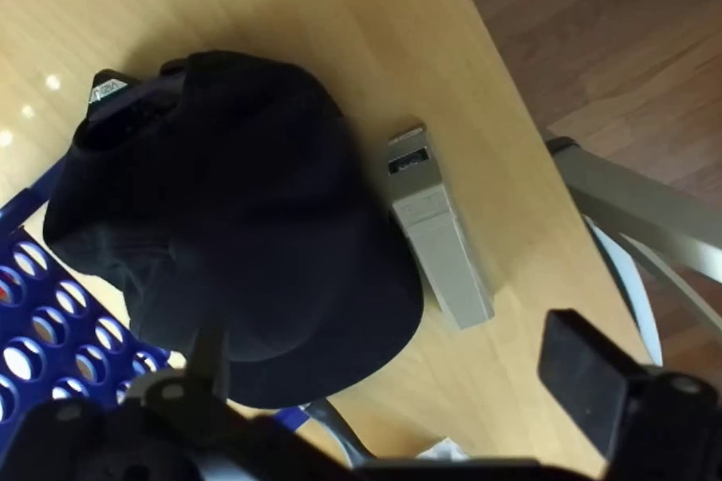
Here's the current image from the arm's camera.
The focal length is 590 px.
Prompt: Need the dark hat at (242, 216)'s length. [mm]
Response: 275 mm.

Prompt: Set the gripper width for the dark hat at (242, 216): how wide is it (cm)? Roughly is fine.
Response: 17 cm.

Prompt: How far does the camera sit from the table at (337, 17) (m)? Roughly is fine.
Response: 0.34 m.

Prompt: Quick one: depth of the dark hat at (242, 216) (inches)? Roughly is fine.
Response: 11 in.

